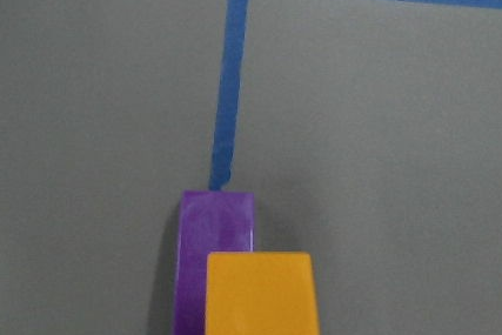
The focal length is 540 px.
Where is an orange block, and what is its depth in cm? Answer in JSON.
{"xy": [261, 315], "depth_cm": 15.8}
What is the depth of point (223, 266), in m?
0.168
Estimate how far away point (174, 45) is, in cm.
26.3
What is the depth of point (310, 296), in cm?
16.1
